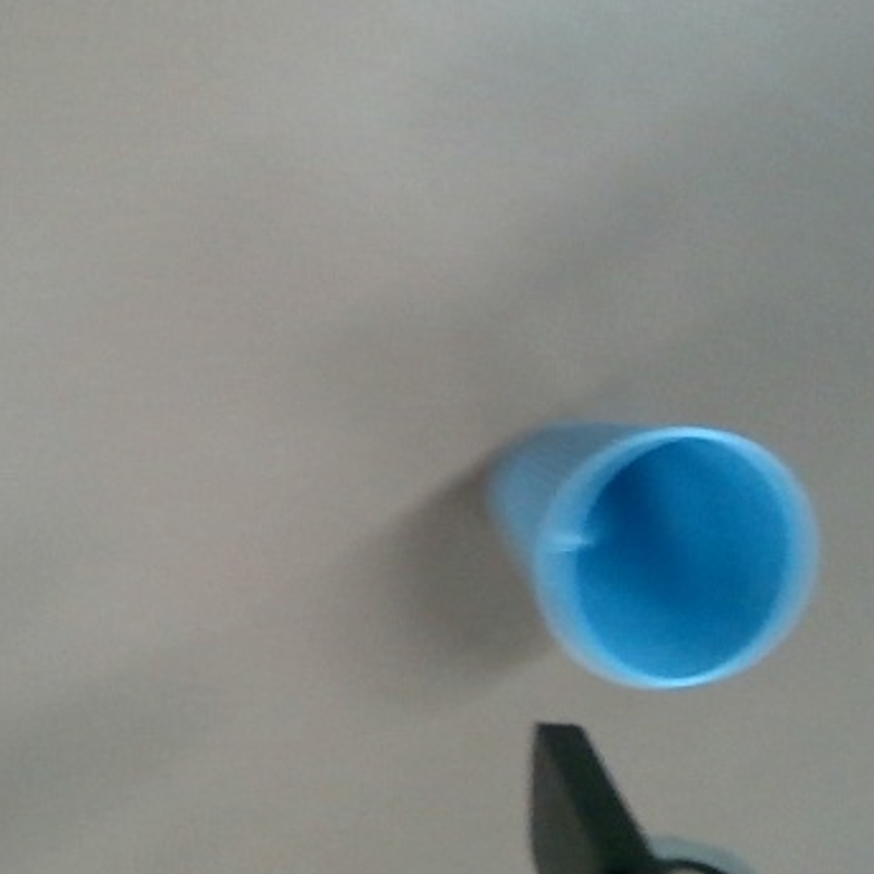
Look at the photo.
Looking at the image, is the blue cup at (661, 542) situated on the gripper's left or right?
right
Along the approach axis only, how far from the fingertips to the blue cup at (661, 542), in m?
about 0.195 m
